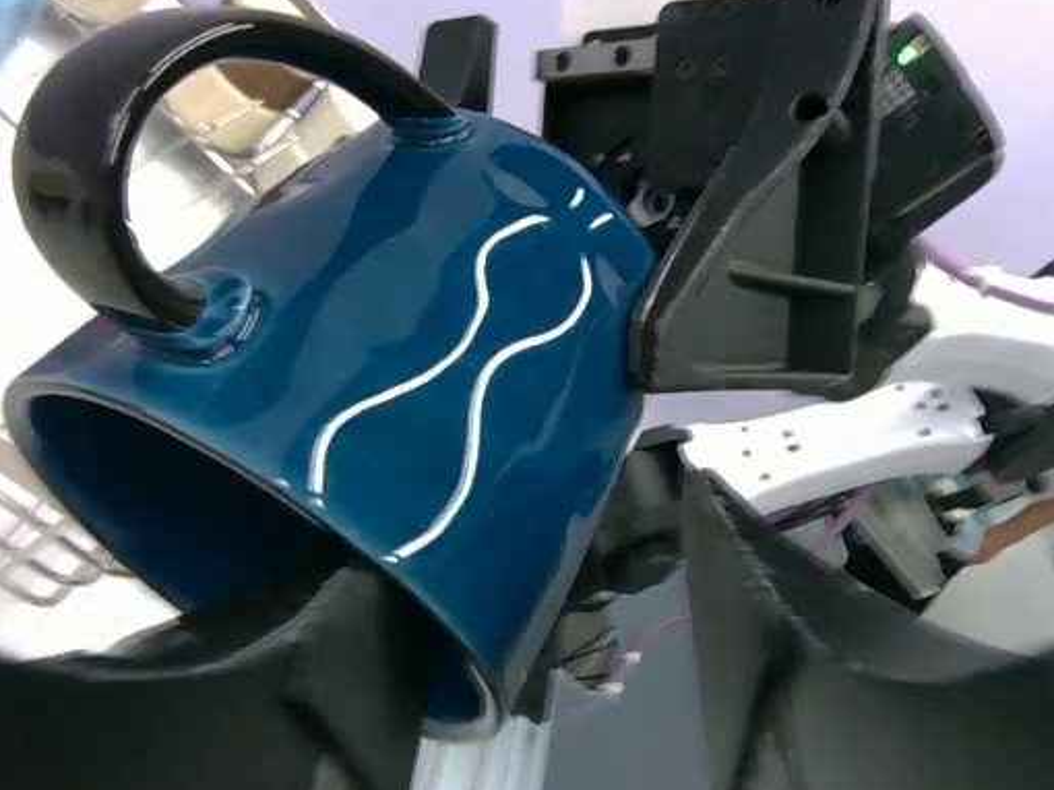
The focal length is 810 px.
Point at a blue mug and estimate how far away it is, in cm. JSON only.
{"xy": [379, 375], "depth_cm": 10.9}
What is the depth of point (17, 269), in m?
0.38
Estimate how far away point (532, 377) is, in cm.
12.4
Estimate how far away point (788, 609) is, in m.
0.09
